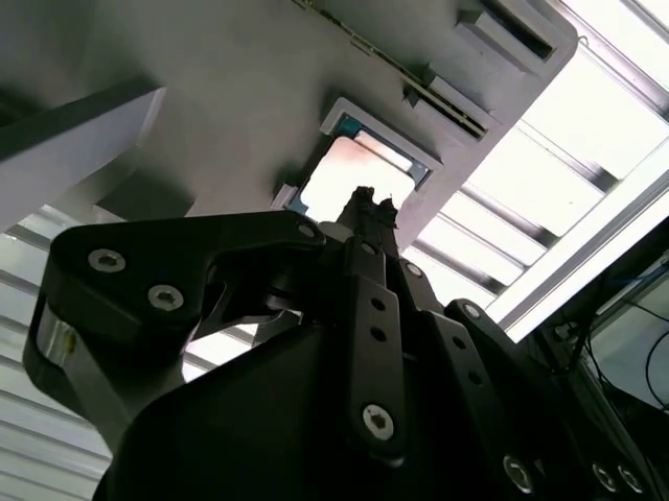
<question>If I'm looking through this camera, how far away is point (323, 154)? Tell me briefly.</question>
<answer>From where the picture was taken, point (323, 154) is about 18.8 cm away.</answer>
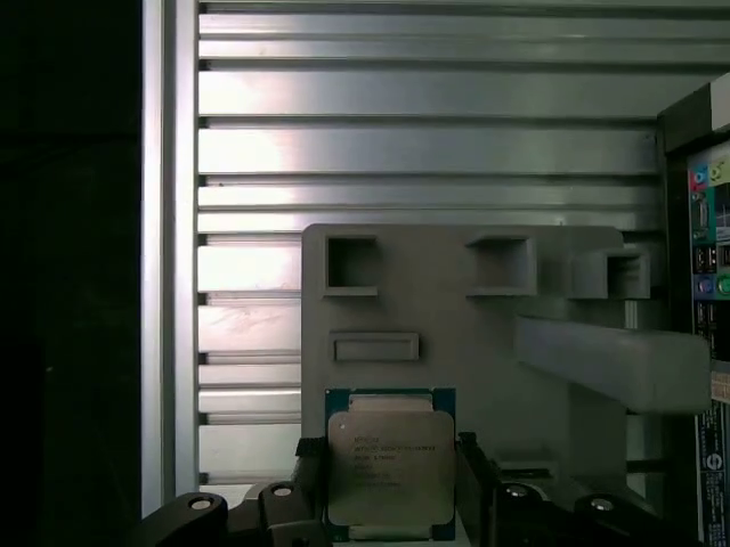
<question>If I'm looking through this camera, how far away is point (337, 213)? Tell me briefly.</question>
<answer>From where the picture was taken, point (337, 213) is about 30.8 cm away.</answer>
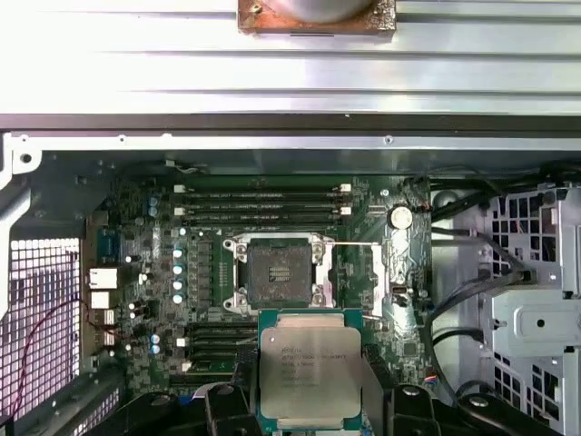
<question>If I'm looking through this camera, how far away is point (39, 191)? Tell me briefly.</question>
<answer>From where the picture was taken, point (39, 191) is about 20.6 cm away.</answer>
